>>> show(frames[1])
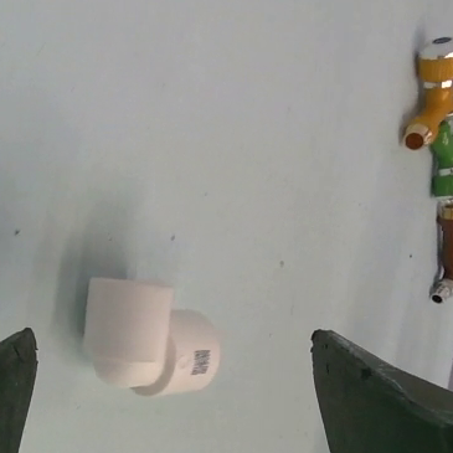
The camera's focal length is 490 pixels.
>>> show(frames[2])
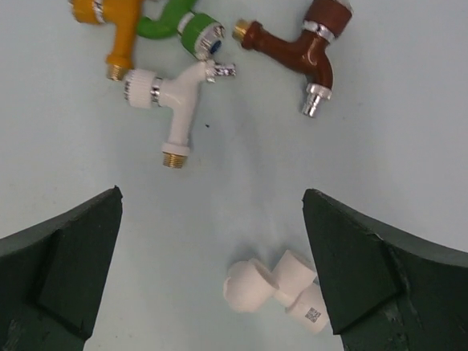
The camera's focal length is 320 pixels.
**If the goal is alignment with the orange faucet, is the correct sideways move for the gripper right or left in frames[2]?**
left

